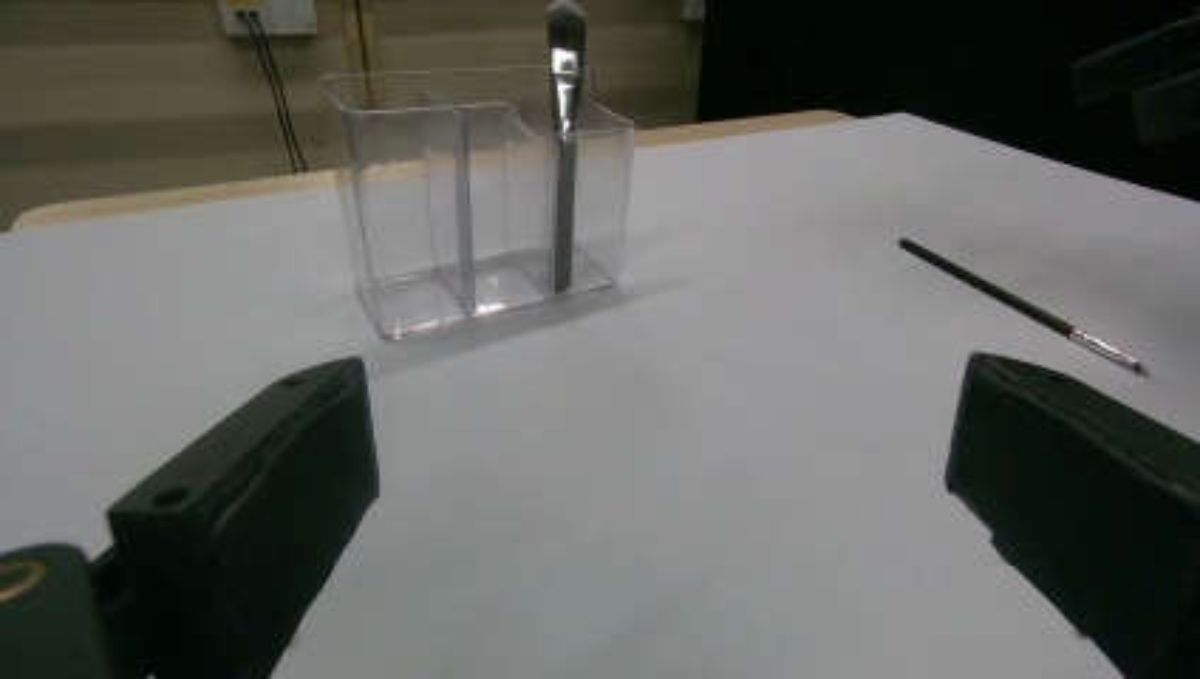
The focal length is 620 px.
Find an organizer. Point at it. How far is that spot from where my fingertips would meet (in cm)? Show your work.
Where the fingertips would meet: pixel (653, 380), depth ≈ 11.4 cm
Organizer: pixel (448, 168), depth ≈ 24.5 cm
Ahead = object depth − fingertip depth = 24.5 − 11.4 = 13.1 cm
Right of the fingertips ≈ -7.0 cm
Down from the fingertips ≈ -7.6 cm
Total distance = √(ahead² + right² + down²) = √(13.1² + (-7.0)² + (-7.6)²) = 16.7 cm
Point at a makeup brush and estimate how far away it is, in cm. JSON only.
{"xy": [564, 91], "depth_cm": 30.2}
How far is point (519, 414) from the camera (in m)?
0.244
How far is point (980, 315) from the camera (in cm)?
33.3
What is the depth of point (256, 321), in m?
0.282
